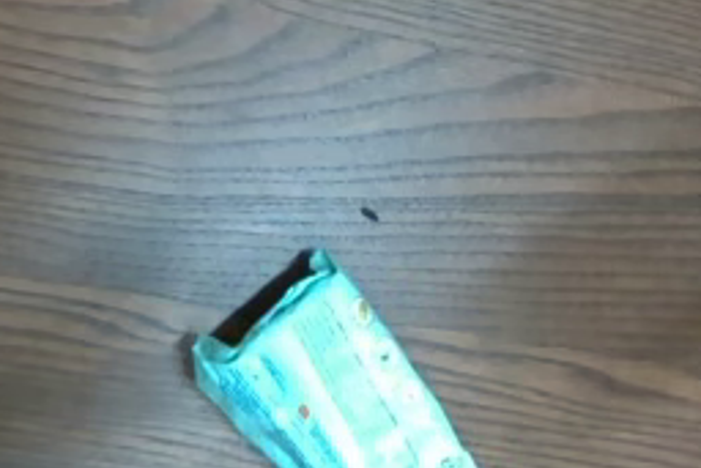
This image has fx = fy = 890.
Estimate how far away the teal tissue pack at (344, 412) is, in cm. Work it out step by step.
Physical span ≈ 6.6 cm
Edge pixels: (271, 461), (412, 367)
Apparent span = √((412 − 271)² + (461 − 367)²) = 169 px
Distance from the camera = focal length × physical span / apparent span = 890 × 6.6 / 169 = 34.8 cm
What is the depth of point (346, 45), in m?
0.372
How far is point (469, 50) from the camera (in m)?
0.383
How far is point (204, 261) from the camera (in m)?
0.359
